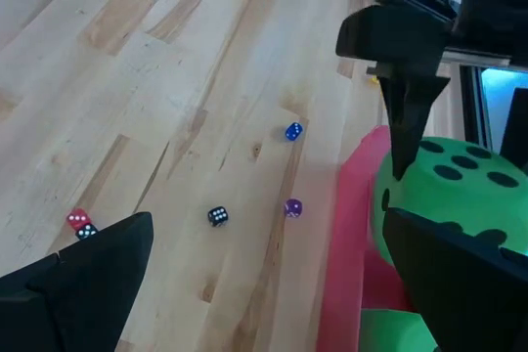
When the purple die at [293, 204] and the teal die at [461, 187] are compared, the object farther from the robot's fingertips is the purple die.
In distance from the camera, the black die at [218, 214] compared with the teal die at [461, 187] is farther.
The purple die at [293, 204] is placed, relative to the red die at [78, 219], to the right in this shot.
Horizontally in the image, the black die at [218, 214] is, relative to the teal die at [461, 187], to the left.
